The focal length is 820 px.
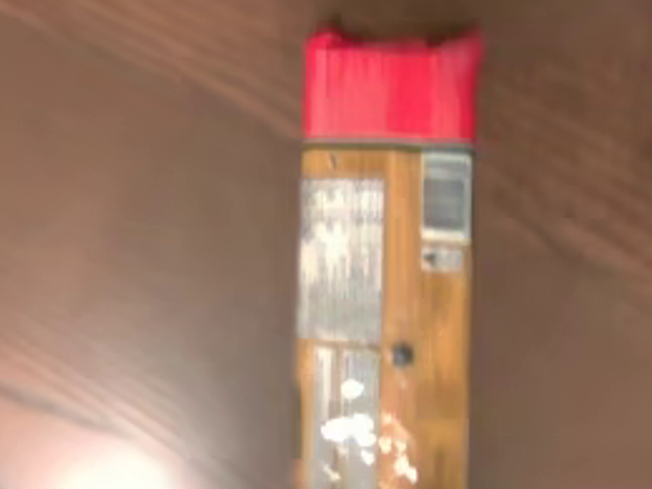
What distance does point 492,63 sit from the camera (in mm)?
450

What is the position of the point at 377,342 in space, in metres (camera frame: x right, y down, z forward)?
(0.023, 0.047, 0.409)

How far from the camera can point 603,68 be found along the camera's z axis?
1.493 ft

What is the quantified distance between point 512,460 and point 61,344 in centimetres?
24.2

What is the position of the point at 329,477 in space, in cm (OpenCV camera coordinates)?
(0.0, 11.2, 40.7)

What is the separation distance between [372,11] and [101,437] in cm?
27.2

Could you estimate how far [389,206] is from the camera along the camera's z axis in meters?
0.412

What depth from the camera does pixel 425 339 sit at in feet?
1.350

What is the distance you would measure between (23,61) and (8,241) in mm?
101

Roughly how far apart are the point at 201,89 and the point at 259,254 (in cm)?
9.5

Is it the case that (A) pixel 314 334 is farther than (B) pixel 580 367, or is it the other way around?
(B) pixel 580 367

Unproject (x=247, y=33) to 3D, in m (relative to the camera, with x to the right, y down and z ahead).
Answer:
(-0.044, -0.115, 0.440)

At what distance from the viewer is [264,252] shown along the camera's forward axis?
438 millimetres

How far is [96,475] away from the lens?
16.86 inches

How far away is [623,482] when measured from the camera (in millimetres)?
450

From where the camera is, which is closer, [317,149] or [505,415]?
[317,149]

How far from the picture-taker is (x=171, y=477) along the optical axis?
0.431 metres

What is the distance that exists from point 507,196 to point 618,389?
0.112 meters

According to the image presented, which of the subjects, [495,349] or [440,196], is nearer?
[440,196]

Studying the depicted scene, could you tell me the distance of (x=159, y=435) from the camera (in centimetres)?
43.1

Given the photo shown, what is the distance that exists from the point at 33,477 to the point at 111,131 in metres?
0.191
